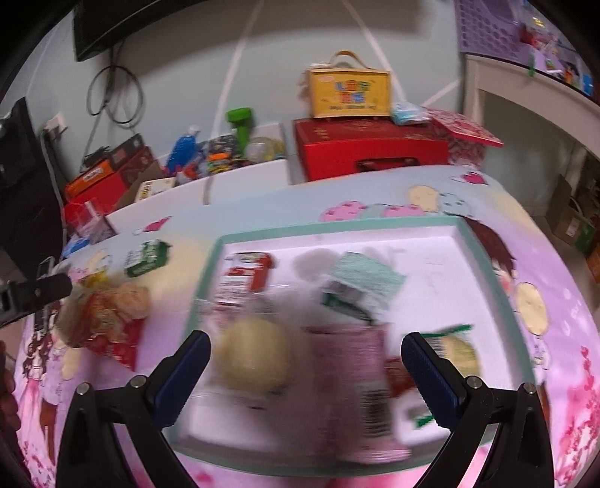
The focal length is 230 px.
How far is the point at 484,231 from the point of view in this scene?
0.236 m

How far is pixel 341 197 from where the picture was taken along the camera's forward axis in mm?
330

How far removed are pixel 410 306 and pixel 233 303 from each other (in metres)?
0.162

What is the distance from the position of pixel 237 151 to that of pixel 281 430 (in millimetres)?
611

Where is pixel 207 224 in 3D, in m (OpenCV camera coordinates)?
(-0.149, -0.063, 0.332)

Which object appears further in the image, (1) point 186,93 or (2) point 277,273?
(1) point 186,93

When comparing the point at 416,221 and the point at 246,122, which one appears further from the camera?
the point at 246,122

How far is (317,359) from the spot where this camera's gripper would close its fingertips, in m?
0.034

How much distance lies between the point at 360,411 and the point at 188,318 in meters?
0.166

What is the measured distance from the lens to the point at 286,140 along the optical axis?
0.594 meters

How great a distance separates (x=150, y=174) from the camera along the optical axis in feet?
1.771

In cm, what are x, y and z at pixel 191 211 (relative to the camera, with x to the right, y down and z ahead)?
(-20.1, -9.5, 36.9)

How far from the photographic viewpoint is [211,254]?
0.801 ft

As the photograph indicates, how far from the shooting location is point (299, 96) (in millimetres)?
512

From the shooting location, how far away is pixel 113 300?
0.724 feet

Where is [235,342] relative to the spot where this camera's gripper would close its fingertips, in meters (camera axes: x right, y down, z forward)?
(-0.051, 0.020, 0.027)

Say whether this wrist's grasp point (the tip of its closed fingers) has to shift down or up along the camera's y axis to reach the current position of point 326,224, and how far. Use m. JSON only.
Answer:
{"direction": "up", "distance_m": 0.081}

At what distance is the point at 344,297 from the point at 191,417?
0.171 m

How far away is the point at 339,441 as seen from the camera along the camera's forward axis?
10.7cm

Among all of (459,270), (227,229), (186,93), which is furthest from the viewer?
(186,93)

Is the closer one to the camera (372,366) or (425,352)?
(425,352)

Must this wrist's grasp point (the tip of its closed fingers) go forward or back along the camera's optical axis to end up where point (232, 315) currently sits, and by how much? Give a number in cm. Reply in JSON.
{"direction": "forward", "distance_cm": 5.5}

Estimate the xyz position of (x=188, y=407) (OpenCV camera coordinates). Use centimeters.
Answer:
(-10.1, 12.5, 15.6)

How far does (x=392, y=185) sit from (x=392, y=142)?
5.41 inches

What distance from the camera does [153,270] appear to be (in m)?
0.279

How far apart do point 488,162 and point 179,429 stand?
1.195 m

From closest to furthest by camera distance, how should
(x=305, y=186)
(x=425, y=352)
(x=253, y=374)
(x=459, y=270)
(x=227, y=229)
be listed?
(x=425, y=352), (x=253, y=374), (x=459, y=270), (x=227, y=229), (x=305, y=186)
